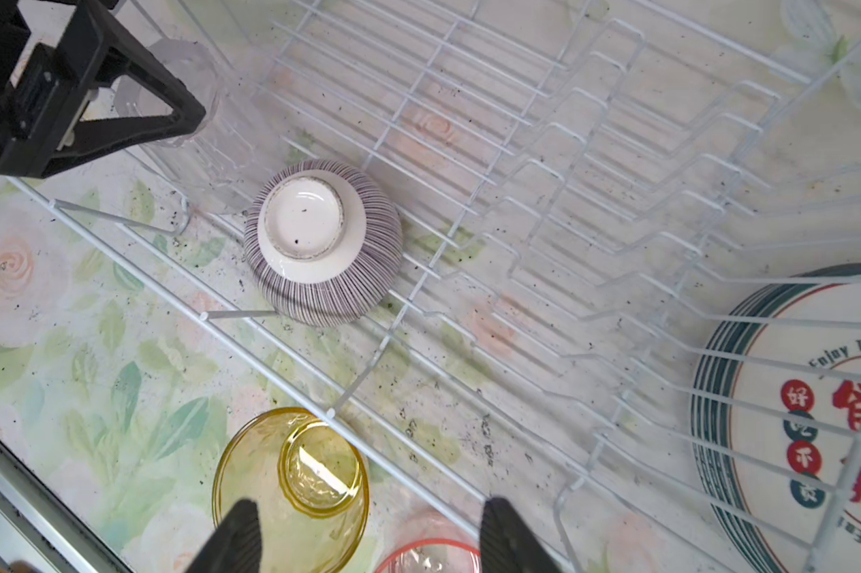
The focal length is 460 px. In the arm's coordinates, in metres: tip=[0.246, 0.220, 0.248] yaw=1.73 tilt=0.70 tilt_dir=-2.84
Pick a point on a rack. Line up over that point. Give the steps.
Rack: pixel (621, 169)
Spot straight below the gripper: (405, 419)
Offset right in the image ≈ 0.167 m
Offset up in the image ≈ 0.170 m
Image right, in the arm's axes = (cos(yaw), sin(yaw)) = (cos(1.73), sin(1.73)) = (-0.159, 0.987)
Image up, in the arm's axes = (-sin(yaw), cos(yaw)) = (-0.987, -0.159)
Move = offset right * image right + offset up * image up = 0.167 * (-0.159, 0.987) + 0.170 * (-0.987, -0.159) = (-0.194, 0.138) m
Goal = tip + move = (0.246, 0.220) + (-0.194, 0.138) = (0.052, 0.358) m
Distance to move = sqrt((-0.194)^2 + 0.138^2) = 0.238 m
Already lined up (within 0.02 m)? 0.238 >= 0.02, so no
